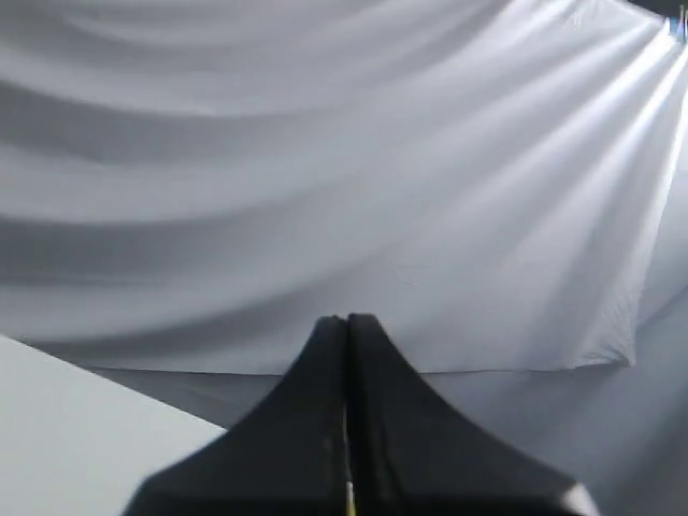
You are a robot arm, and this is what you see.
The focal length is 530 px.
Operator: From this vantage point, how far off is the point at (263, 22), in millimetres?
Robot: Approx. 995 mm
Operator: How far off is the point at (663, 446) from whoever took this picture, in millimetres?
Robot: Approx. 1062 mm
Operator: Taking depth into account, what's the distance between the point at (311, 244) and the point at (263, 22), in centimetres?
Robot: Approx. 42.8 cm
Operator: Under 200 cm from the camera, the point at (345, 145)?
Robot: Yep
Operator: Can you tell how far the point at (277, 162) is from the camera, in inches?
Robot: Approx. 40.4 in
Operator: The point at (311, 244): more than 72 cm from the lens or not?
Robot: Yep
